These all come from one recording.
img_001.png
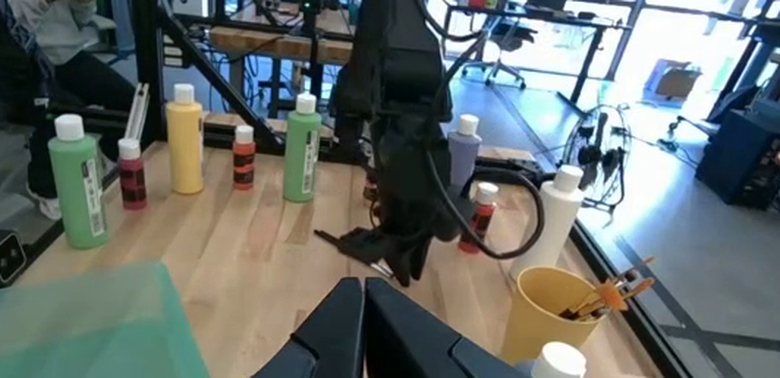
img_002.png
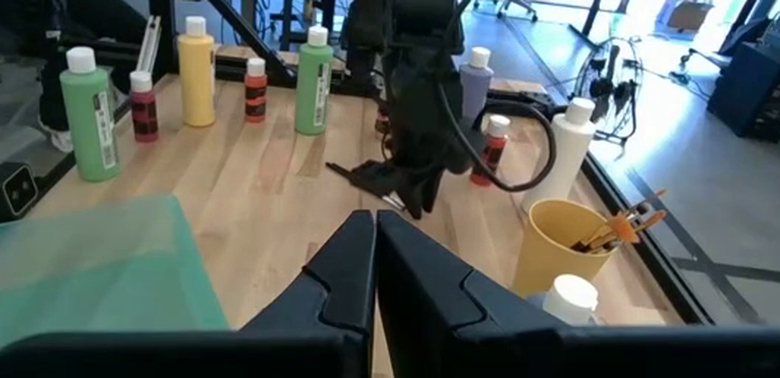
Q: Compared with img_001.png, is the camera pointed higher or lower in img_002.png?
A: Lower
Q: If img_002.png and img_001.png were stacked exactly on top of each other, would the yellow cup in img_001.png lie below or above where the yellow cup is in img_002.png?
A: Below
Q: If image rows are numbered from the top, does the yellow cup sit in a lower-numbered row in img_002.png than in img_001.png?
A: Yes
